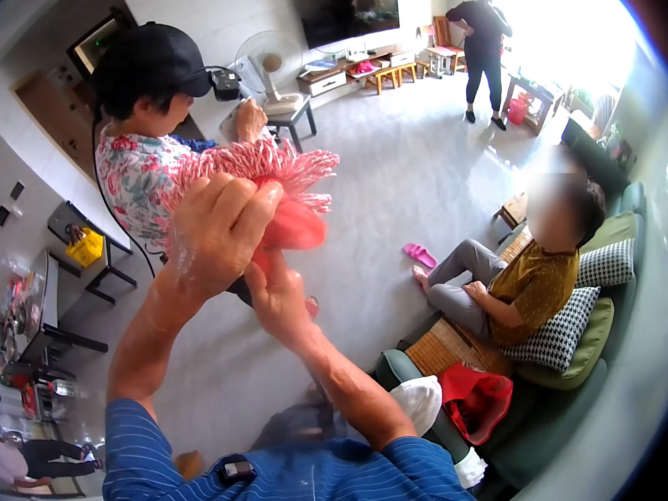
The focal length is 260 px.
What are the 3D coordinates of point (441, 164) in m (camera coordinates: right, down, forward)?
(0.862, -0.666, 1.821)

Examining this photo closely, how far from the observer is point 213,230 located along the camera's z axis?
164mm

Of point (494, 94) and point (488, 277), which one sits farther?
point (494, 94)

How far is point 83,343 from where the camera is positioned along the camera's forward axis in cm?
167.4

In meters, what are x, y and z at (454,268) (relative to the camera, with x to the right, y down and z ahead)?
(0.610, 0.088, 1.197)

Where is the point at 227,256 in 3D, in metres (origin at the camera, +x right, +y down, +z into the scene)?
(-0.075, 0.004, 0.172)

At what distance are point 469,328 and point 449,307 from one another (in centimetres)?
12.5

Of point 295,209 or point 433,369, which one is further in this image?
point 433,369

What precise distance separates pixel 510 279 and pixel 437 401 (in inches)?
19.80

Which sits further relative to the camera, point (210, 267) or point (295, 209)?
point (295, 209)

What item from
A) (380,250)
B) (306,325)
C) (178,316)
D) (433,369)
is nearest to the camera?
(178,316)

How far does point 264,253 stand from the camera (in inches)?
12.04

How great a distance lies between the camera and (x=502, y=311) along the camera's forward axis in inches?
29.83

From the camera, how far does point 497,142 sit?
1.907 m

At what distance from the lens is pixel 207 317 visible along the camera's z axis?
1.337m

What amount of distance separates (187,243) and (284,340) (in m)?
0.190

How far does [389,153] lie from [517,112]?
155.7 centimetres

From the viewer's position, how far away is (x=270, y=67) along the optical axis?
1.326m

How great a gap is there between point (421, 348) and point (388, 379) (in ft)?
1.040

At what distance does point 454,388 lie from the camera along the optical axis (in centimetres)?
72.7

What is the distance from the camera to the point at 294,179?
0.241m

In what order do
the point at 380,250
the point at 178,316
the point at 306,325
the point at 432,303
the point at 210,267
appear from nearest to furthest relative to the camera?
1. the point at 210,267
2. the point at 178,316
3. the point at 306,325
4. the point at 432,303
5. the point at 380,250

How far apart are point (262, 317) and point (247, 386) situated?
1.244 meters
